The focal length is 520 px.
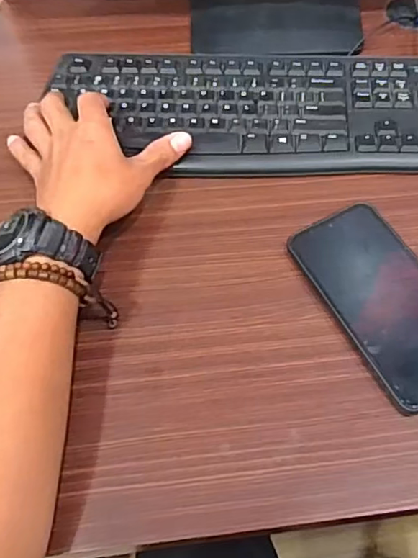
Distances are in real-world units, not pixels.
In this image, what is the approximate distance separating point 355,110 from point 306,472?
0.32 meters

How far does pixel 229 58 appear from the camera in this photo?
516 millimetres

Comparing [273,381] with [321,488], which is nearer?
[321,488]

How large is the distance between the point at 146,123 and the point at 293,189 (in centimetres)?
14.9

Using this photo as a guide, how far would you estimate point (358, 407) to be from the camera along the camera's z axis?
0.34 metres

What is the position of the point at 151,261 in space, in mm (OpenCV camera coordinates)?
(-40, -15, 426)

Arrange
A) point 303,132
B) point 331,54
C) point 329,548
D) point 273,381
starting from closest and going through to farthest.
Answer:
1. point 273,381
2. point 303,132
3. point 331,54
4. point 329,548

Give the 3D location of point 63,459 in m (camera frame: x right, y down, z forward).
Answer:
(-0.084, 0.110, 0.351)

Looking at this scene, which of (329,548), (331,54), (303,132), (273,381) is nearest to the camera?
(273,381)

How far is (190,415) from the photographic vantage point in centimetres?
35.5

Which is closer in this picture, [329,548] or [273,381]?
[273,381]

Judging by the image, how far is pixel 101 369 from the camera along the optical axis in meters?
0.38

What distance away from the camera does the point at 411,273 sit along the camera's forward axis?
369 millimetres

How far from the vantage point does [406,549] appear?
3.142 ft

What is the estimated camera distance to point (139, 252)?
432 millimetres

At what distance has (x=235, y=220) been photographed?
0.44 m

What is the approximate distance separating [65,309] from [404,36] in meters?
0.46

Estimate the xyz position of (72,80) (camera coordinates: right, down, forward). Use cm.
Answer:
(-12.5, -19.4, 52.3)

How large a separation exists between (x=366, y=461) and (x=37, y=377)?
20.5 cm

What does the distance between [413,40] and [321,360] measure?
397 mm

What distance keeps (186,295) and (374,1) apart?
0.44 meters

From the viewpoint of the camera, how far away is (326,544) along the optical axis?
3.177 ft
